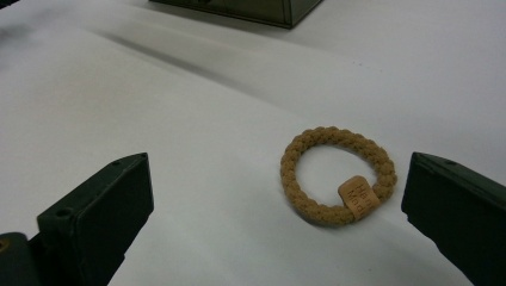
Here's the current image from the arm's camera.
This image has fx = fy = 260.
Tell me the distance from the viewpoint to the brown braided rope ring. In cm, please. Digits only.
13.1

